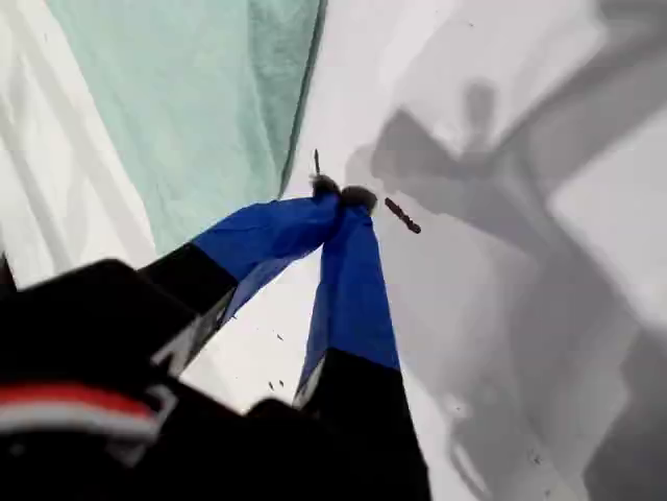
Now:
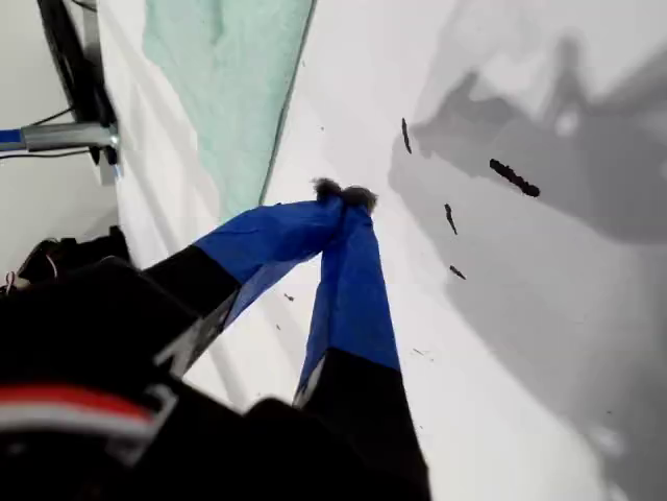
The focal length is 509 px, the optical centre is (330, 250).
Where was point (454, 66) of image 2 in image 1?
[364, 120]
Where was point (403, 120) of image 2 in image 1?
[317, 154]
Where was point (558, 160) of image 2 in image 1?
[437, 209]
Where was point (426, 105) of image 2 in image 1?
[338, 146]
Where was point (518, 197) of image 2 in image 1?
[406, 232]
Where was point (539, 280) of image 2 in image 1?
[416, 297]
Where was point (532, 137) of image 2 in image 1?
[419, 188]
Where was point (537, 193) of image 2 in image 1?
[420, 232]
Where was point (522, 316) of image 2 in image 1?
[402, 325]
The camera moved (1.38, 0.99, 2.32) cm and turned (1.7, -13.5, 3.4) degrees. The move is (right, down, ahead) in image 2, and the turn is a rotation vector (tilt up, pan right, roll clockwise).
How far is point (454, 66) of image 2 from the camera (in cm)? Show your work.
In image 1: (364, 120)
Lens distortion: small
Without the rotation = (364, 120) rotated by (-1.7, 13.5, -3.4) degrees = (480, 125)
Shift in y = 125 - 66 = 59 px
Pixels from centre = 125 - 250 = -125 px
Depth = (focal length * move down - pixels from centre * move ahead) / shift = (509 * 0.99 - (-125) * 2.32) / 59 = (503.91 - (-290)) / 59 = 793.91 / 59 = 13.5 cm
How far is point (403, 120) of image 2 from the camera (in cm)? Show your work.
In image 1: (317, 154)
Lens distortion: small
Without the rotation = (317, 154) rotated by (-1.7, 13.5, -3.4) degrees = (433, 165)
Shift in y = 165 - 120 = 45 px
Pixels from centre = 165 - 250 = -85 px
Depth = (focal length * move down - pixels from centre * move ahead) / shift = (509 * 0.99 - (-85) * 2.32) / 45 = (503.91 - (-197.2)) / 45 = 701.11 / 45 = 15.6 cm
